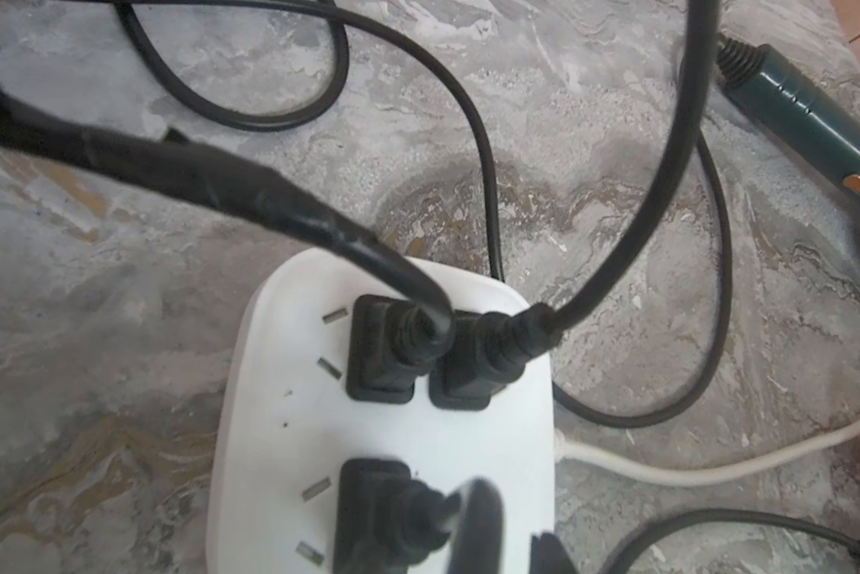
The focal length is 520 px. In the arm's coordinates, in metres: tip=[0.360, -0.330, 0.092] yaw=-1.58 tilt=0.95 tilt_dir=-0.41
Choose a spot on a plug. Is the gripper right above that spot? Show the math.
Plug: at (371, 514)
Where the gripper would land: (459, 559)
Error right in the image ≈ -0.006 m
Error up in the image ≈ 0.006 m
Image right, in the arm's axes = (cos(yaw), sin(yaw)) = (cos(-1.58), sin(-1.58)) = (-0.009, -1.000)
Image up, in the arm's axes = (-sin(yaw), cos(yaw)) = (1.000, -0.009)
Move = error right × image right + error up × image up = -0.006 × (-0.009, -1.000) + 0.006 × (1.000, -0.009) = (0.006, 0.006) m
Goal = tip + move = (0.360, -0.330) + (0.006, 0.006) = (0.366, -0.324) m
Distance to move = √(0.006² + 0.006²) = 0.008 m
Lined up (within 0.02 m)? 0.008 < 0.02, so yes
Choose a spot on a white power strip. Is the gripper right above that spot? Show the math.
White power strip: at (291, 432)
Where the gripper would land: (459, 559)
Error right in the image ≈ -0.023 m
Error up in the image ≈ 0.023 m
Image right, in the arm's axes = (cos(yaw), sin(yaw)) = (cos(-1.58), sin(-1.58)) = (-0.009, -1.000)
Image up, in the arm's axes = (-sin(yaw), cos(yaw)) = (1.000, -0.009)
Move = error right × image right + error up × image up = -0.023 × (-0.009, -1.000) + 0.023 × (1.000, -0.009) = (0.023, 0.023) m
Goal = tip + move = (0.360, -0.330) + (0.023, 0.023) = (0.383, -0.307) m
Distance to move = √(0.023² + 0.023²) = 0.033 m
Lined up (within 0.02 m)? 0.033 ≥ 0.02, so no
